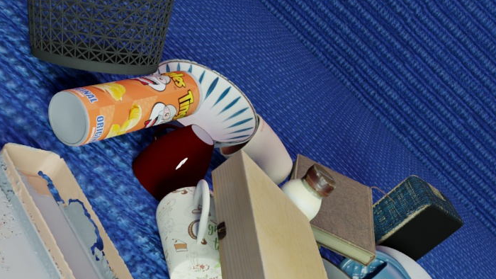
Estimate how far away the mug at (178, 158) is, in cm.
83.0
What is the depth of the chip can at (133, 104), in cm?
80.1
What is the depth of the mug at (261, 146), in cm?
105.8
